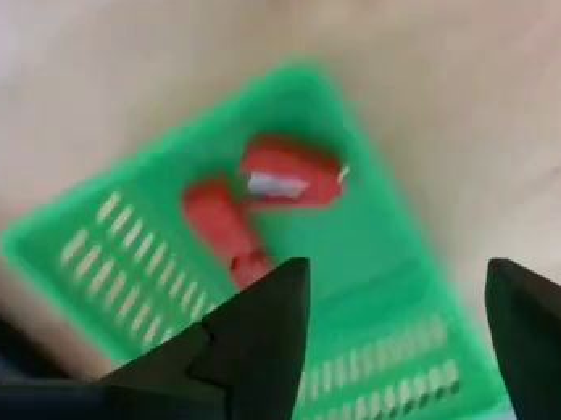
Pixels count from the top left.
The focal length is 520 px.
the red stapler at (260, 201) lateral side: left
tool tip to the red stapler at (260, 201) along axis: 9.6 cm
